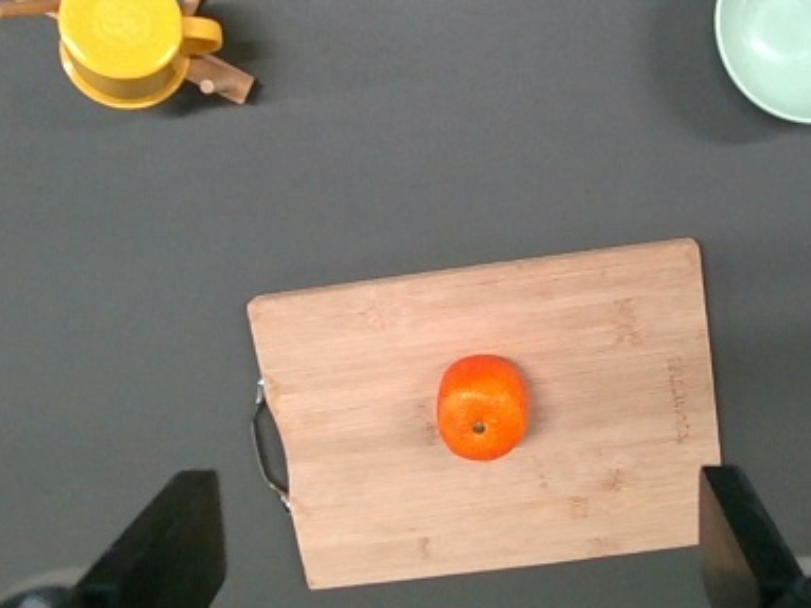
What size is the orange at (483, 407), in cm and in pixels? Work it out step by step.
True size ≈ 7.0 cm
Opposite edges: (483, 355), (483, 459)
Apparent size = 459 - 355 = 104 px
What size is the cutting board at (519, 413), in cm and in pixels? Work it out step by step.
True size ≈ 32.5 cm
Opposite edges: (283, 444), (712, 389)
Apparent size = √((712 - 283)² + (444 - 389)²) = 433 px
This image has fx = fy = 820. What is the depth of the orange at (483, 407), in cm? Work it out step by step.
Distance = focal length · true size / apparent size = 820 · 7.0 / 104 = 55.2 cm
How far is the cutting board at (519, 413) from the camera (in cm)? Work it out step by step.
Distance = focal length · true size / apparent size = 820 · 32.5 / 433 = 61.5 cm
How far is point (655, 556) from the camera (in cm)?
64.4
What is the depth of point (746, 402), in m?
0.62
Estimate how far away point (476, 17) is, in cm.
57.2
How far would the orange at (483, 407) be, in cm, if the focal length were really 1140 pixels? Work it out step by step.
Distance = focal length · true size / apparent size = 1140 · 7.0 / 104 = 76.7 cm
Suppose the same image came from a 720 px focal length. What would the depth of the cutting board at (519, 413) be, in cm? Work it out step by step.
Distance = focal length · true size / apparent size = 720 · 32.5 / 433 = 54.0 cm
